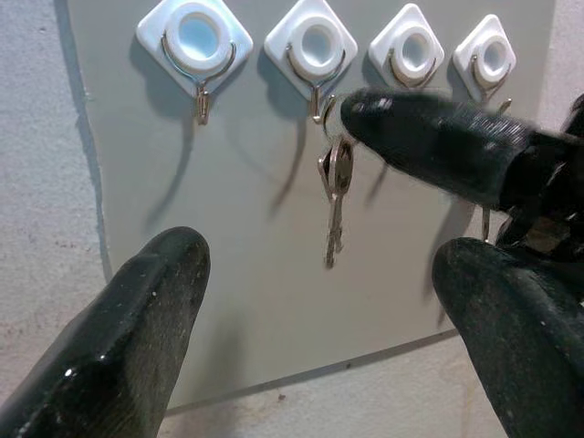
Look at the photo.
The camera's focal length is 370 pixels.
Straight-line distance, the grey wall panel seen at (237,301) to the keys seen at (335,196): 7.7 centimetres.
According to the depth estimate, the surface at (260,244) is 19.5 centimetres from the camera.
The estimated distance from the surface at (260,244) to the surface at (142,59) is 10.1 centimetres.
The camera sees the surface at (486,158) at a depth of 10.8 centimetres.
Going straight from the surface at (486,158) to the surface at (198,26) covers 12.6 centimetres.
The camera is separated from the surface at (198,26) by 15.6 centimetres.
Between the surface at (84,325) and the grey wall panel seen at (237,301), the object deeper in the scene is the grey wall panel seen at (237,301).
